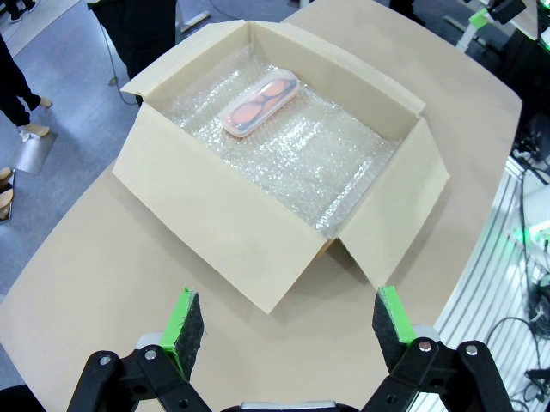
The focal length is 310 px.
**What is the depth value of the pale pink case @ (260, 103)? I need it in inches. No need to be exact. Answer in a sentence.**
The distance from the camera to the pale pink case @ (260, 103) is 20 in.

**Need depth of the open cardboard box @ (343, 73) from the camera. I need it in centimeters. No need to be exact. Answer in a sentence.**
In this image, the depth of the open cardboard box @ (343, 73) is roughly 48 cm.

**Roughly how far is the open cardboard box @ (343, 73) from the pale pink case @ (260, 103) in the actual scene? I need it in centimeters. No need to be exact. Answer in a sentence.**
A string stretched from the open cardboard box @ (343, 73) to the pale pink case @ (260, 103) would measure 15 cm.

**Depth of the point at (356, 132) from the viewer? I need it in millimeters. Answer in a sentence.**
From where the picture was taken, the point at (356, 132) is about 526 mm away.

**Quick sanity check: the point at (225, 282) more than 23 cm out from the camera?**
Yes

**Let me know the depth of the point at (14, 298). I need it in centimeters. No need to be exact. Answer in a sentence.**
Measured from the camera, the point at (14, 298) is 41 cm away.

